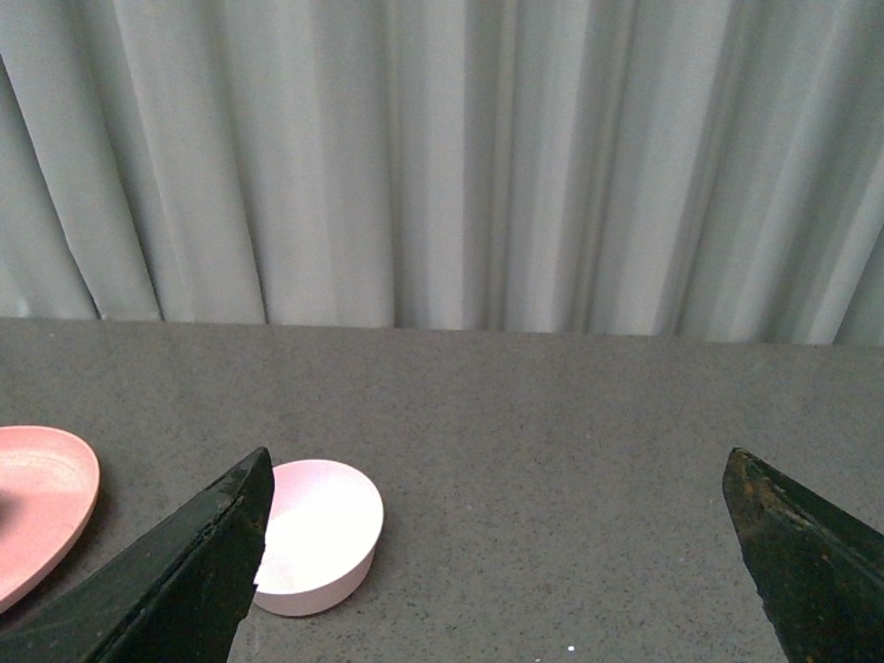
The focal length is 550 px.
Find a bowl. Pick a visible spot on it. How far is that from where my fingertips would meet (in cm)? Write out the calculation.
Where the fingertips would meet: pixel (486, 461), depth ~ 10.0 cm
Bowl: pixel (325, 533), depth ~ 44.4 cm
Ahead = object depth - fingertip depth = 44.4 - 10.0 = 34.4 cm
Right of the fingertips ~ -10.3 cm
Down from the fingertips ~ 13.6 cm
Distance = sqrt(ahead**2 + right**2 + down**2) = sqrt(34.4**2 + (-10.3)**2 + 13.6**2) = 38.4 cm
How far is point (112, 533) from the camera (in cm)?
44.5
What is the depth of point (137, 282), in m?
0.727
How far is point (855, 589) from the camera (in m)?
0.071
